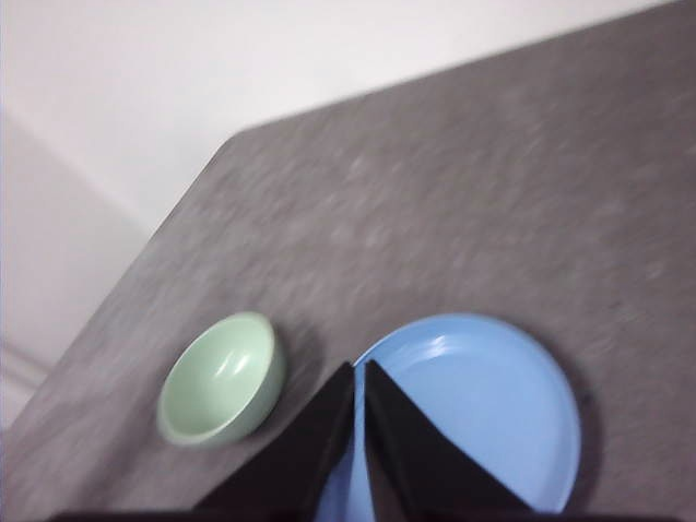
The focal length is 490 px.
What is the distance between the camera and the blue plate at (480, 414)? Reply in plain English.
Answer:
37.2 centimetres, roughly.
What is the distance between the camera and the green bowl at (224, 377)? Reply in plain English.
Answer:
54.2 centimetres, roughly.
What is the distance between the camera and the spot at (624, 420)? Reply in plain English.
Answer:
31.8 centimetres, roughly.
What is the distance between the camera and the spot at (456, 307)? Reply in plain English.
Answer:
44.8 centimetres, roughly.
